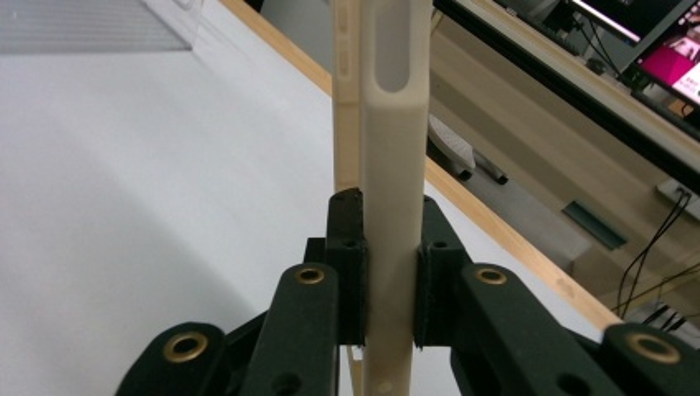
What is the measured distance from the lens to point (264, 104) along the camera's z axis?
353 mm

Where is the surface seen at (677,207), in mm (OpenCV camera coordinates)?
(1003, 29, 1088)

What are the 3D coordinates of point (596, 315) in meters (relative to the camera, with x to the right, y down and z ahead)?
(0.277, 0.133, 0.398)

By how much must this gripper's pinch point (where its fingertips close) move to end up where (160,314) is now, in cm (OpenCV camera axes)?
(-10.2, 5.2, 6.5)

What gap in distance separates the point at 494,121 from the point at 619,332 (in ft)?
4.588

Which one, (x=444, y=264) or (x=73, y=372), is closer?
(x=444, y=264)

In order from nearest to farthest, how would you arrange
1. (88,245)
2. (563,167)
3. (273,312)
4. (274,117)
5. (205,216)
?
(273,312) → (88,245) → (205,216) → (274,117) → (563,167)

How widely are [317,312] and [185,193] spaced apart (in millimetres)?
203

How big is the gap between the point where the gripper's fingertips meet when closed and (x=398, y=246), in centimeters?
3.7

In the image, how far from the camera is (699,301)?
116.1 cm

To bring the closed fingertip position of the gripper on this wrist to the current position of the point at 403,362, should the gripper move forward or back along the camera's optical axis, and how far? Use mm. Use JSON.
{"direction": "back", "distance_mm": 27}

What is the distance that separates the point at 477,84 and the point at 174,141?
1264 millimetres

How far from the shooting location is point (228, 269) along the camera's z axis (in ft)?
0.692

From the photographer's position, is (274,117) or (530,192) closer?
(274,117)

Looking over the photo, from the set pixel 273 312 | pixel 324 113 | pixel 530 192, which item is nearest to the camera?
pixel 273 312

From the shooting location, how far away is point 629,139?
33.10 inches

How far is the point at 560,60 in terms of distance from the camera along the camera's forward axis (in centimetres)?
113.5

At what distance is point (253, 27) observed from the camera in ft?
1.611

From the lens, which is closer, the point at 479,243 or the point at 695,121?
the point at 479,243

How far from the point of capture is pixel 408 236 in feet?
0.248

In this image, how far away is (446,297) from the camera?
0.078 meters

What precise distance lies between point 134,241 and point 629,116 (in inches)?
52.46

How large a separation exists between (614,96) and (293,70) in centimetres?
110.4

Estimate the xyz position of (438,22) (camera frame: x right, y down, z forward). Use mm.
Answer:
(327, -644, 1311)

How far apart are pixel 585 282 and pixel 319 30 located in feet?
5.267

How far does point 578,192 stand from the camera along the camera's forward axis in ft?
4.098

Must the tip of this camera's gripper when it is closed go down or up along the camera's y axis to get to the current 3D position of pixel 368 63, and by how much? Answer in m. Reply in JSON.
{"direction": "up", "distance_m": 0.031}
